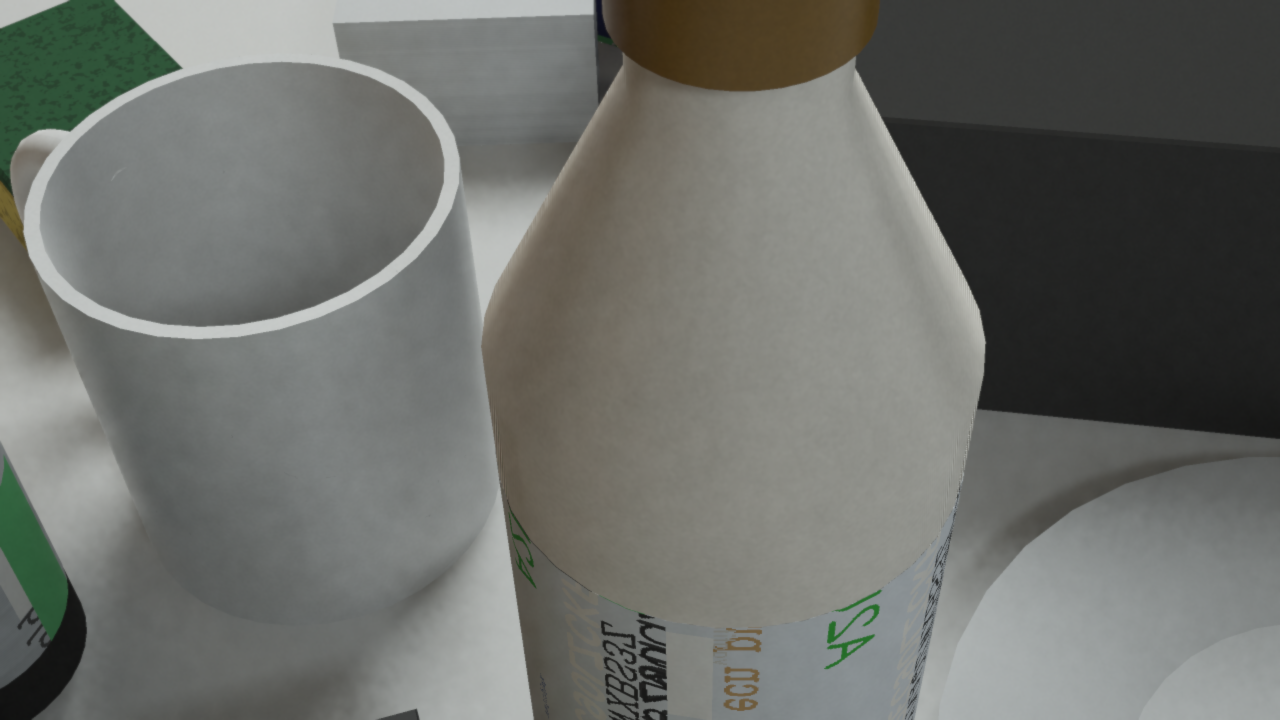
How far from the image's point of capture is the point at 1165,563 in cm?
34.4

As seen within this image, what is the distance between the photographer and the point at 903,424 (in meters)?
0.19

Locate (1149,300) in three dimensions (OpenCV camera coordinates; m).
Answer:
(0.115, -0.013, 0.354)

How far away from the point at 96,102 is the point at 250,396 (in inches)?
6.57

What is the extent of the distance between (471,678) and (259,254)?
11.5cm

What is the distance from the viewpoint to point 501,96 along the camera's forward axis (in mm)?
451

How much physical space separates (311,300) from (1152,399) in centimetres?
20.6

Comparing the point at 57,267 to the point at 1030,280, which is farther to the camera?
the point at 1030,280

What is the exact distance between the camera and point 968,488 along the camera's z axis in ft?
1.22

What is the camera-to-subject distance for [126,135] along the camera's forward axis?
0.34m

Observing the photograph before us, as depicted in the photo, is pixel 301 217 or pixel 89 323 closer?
pixel 89 323

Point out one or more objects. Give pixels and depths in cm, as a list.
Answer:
- mug (297, 409): 30.0 cm

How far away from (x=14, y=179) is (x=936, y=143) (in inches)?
8.08

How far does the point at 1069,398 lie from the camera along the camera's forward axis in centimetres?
38.1

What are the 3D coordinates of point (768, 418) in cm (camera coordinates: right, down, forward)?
(1.5, 0.7, 18.1)

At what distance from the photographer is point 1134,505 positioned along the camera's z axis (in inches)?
13.84

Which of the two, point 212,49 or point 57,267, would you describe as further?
point 212,49

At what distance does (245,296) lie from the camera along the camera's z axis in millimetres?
384
